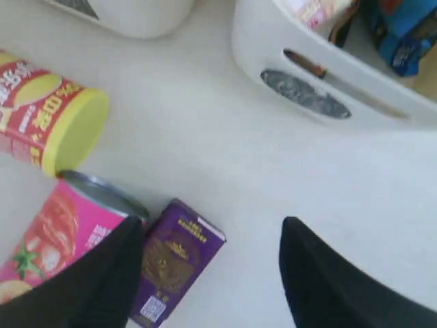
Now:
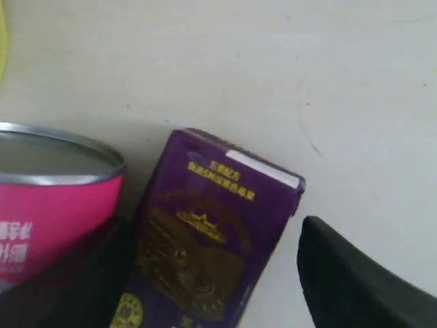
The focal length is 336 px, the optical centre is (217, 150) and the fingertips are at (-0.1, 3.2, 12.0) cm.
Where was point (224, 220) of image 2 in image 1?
[189, 249]
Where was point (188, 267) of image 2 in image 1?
[165, 268]
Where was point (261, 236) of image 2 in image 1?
[203, 259]
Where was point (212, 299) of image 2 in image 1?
[175, 284]
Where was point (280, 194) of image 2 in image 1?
[216, 242]
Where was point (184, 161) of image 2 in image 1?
[176, 218]
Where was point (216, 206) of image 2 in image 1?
[186, 241]
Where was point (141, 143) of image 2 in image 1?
[154, 202]
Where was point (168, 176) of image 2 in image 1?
[168, 223]
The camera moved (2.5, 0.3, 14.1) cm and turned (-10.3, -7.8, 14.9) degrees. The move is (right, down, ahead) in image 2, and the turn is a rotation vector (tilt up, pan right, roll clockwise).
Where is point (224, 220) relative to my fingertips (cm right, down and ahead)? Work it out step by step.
In image 1: (189, 249)
Lens distortion: small
Corrected for the turn = (189, 249) rotated by (10.3, 7.8, -14.9) degrees = (252, 185)
Shift in y = 185 − 220 = -35 px
Pixels from centre = 185 − 150 = 35 px
Depth = (focal length × move down − pixels from centre × move ahead) / shift = (336 × 0.3 − 35 × 14.1) / (-35) = (100.8 − 493.5) / (-35) = -392.7 / (-35) = 11.2 cm
Right of the camera = (x − centre x) × depth / focal length = (224 − 217) × 11.2 / 336 = 0.2 cm
Down from the camera = (y − centre y) × depth / focal length = (220 − 150) × 11.2 / 336 = 2.3 cm
Offset = (right, down, depth) − fingertips = (0.2, 2.3, 11.2) − (-0.1, 3.2, 12.0) = (0.3, -0.9, -0.8) cm
Between the fingers? maybe
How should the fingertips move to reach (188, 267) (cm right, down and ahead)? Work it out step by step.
In image 1: (165, 268)
Lens distortion: small
Corrected for the turn = (165, 268) rotated by (10.3, 7.8, -14.9) degrees = (235, 207)
Shift in y = 207 − 267 = -60 px
Pixels from centre = 207 − 150 = 57 px
Depth = (focal length × move down − pixels from centre × move ahead) / shift = (336 × 0.3 − 57 × 14.1) / (-60) = (100.8 − 803.7) / (-60) = -702.9 / (-60) = 11.7 cm
Right of the camera = (x − centre x) × depth / focal length = (188 − 217) × 11.7 / 336 = -1.0 cm
Down from the camera = (y − centre y) × depth / focal length = (267 − 150) × 11.7 / 336 = 4.1 cm
Offset = (right, down, depth) − fingertips = (-1.0, 4.1, 11.7) − (-0.1, 3.2, 12.0) = (-0.9, 0.9, -0.3) cm
Between the fingers? yes
